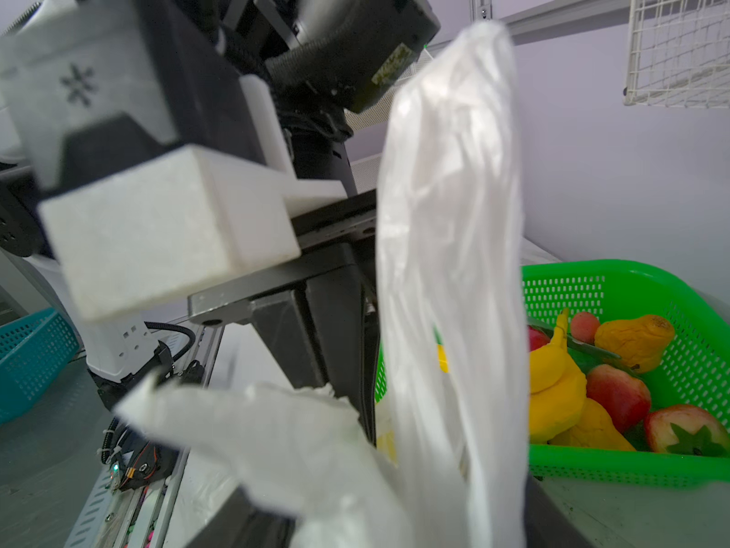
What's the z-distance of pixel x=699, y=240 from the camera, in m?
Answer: 0.361 m
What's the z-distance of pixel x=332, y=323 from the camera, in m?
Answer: 0.116 m
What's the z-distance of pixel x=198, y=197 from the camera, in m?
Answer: 0.049 m
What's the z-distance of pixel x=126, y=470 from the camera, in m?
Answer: 0.468 m
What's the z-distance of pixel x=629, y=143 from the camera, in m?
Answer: 0.410 m
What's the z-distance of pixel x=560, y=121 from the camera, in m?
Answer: 0.514 m
